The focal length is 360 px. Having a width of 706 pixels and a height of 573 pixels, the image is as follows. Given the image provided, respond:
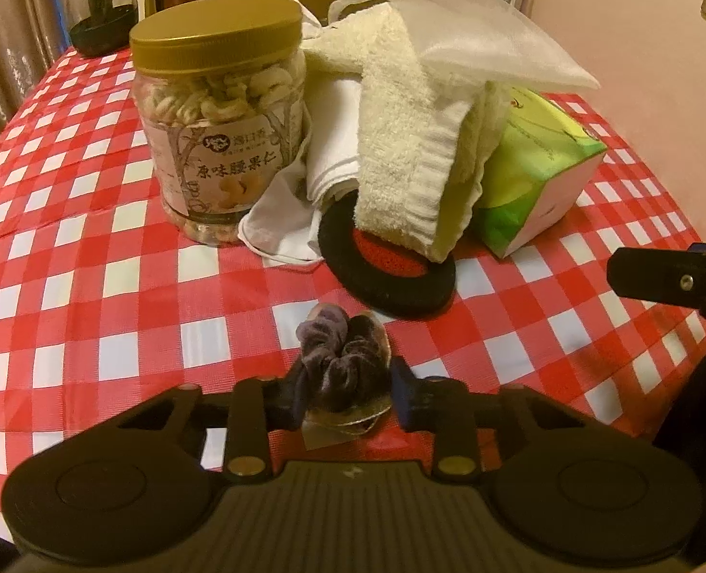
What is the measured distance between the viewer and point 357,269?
0.197 meters

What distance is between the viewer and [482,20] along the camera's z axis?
135mm

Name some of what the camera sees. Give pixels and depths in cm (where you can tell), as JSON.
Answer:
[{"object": "cream towel", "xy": [410, 140], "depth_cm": 16.0}, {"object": "white mesh pouch", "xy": [482, 44]}, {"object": "red-checked tablecloth", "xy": [121, 284], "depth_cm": 19.3}, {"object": "purple velvet scrunchie", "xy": [342, 352], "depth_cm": 14.5}, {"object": "cashew jar", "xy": [222, 121], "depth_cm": 14.8}, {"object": "black ring", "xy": [386, 280]}]

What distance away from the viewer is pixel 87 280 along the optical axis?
0.626 feet

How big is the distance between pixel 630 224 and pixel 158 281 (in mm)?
401

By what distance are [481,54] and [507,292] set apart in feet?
0.473

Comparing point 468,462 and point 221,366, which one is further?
point 221,366

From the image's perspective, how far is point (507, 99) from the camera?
158 millimetres

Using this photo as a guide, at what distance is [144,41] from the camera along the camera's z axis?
0.112 m

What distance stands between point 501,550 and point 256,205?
19.5cm

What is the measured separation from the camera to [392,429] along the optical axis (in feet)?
0.537

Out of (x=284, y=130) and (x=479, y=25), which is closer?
(x=479, y=25)

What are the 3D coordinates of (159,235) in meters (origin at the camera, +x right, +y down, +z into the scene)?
(-0.132, -0.034, 0.217)

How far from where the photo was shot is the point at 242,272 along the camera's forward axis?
209 mm

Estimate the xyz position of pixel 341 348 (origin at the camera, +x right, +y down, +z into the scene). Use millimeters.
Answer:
(-5, 26, 147)

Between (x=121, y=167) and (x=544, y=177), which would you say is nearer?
(x=544, y=177)

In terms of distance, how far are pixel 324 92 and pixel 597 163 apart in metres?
0.193

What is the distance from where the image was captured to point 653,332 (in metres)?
0.205
